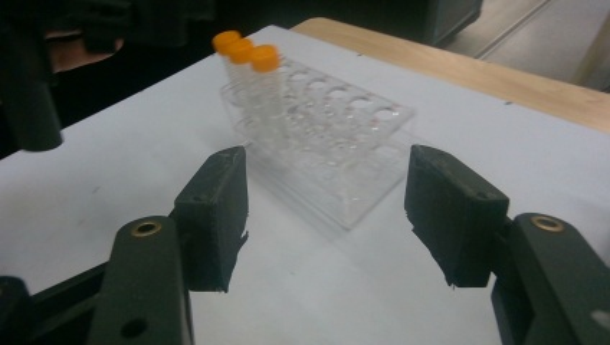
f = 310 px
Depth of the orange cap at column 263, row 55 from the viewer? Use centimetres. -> 21.5
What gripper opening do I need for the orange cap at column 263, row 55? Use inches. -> 0.7
